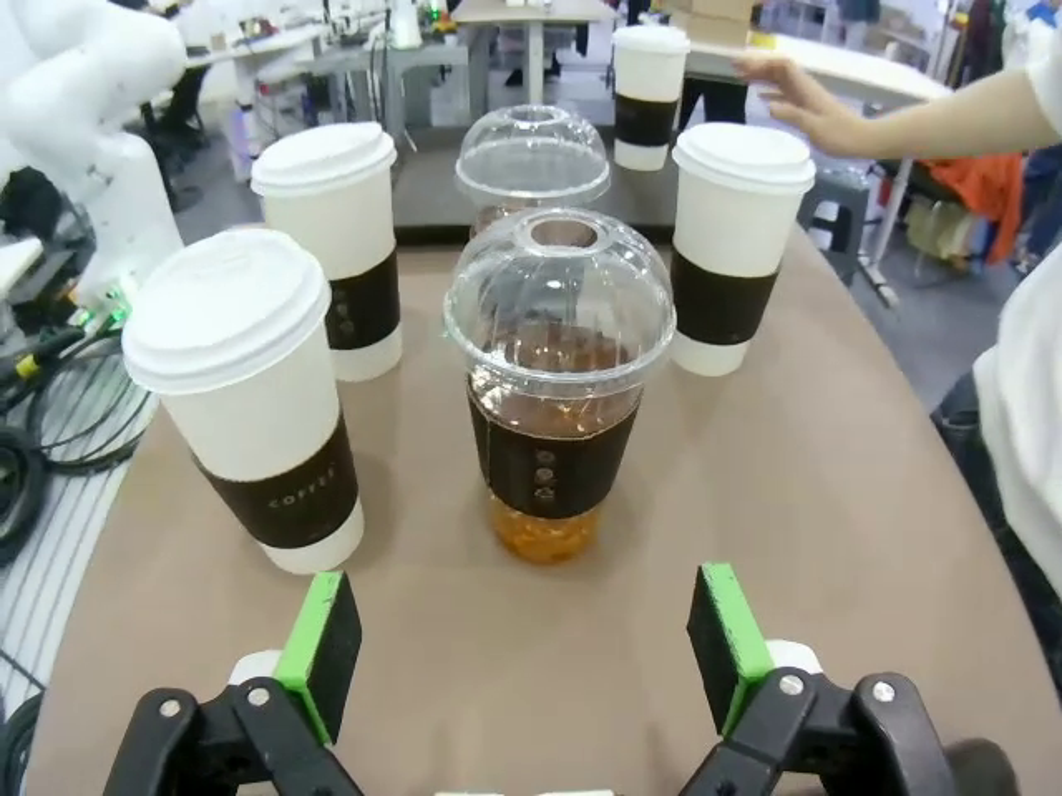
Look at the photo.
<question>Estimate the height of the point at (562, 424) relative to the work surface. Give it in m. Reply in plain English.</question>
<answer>It's 0.120 meters up.</answer>
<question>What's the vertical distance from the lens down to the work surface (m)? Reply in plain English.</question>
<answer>The camera is at 0.279 meters.</answer>
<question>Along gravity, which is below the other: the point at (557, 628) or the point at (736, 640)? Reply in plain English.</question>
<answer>It's the point at (557, 628).</answer>
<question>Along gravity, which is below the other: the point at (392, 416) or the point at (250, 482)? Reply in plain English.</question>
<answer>It's the point at (392, 416).</answer>
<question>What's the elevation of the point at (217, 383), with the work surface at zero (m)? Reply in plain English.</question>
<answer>Its height is 0.152 meters.</answer>
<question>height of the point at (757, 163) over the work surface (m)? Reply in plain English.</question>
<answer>Its height is 0.166 meters.</answer>
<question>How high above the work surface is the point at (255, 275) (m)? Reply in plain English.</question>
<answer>Its height is 0.167 meters.</answer>
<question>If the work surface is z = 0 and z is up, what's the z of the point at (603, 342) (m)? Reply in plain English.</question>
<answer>Its height is 0.153 meters.</answer>
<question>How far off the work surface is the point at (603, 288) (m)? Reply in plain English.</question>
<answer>It's 0.166 meters up.</answer>
